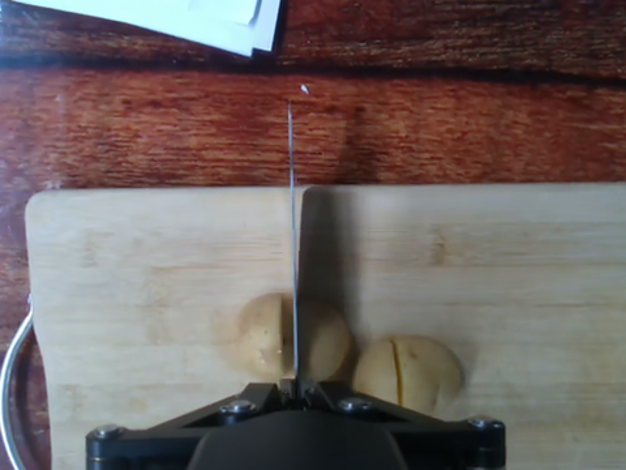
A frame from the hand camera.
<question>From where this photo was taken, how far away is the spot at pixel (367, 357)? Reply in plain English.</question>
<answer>From the viewpoint of this photo, the spot at pixel (367, 357) is 28.9 cm away.</answer>
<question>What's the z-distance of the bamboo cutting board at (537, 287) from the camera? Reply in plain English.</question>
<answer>The bamboo cutting board at (537, 287) appears at a camera distance of 28.9 cm.</answer>
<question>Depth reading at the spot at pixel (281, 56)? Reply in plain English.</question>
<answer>From the lens, the spot at pixel (281, 56) is about 29.5 cm away.</answer>
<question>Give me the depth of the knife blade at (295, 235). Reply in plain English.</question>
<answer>The image puts the knife blade at (295, 235) at a depth of 28.2 cm.</answer>
